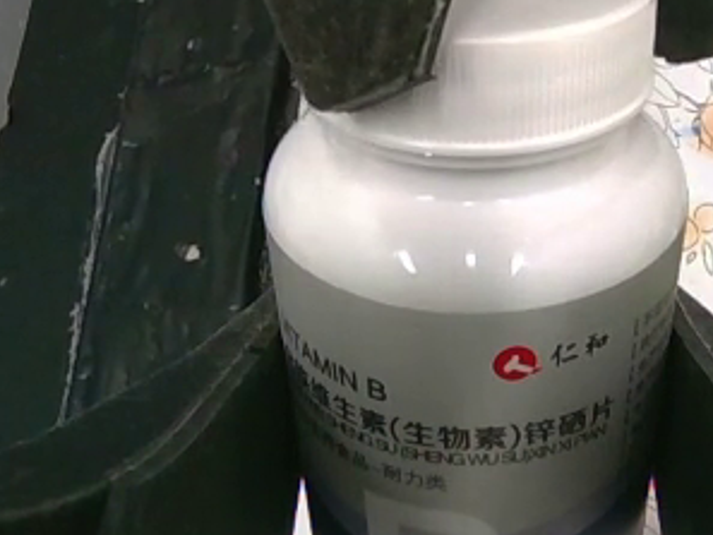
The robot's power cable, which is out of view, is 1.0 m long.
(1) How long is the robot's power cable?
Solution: The robot's power cable is 1.0 m long.
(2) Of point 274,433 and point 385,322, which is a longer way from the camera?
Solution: Point 274,433, I'd say.
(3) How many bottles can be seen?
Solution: One bottle
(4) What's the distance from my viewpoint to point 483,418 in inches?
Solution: Roughly 4.1 inches from the viewpoint.
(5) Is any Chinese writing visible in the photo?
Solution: Yes, there is
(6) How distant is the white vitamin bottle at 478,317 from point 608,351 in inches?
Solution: roughly 0.7 inches
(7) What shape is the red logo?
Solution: The red logo is round.
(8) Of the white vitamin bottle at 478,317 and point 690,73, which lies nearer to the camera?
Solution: the white vitamin bottle at 478,317
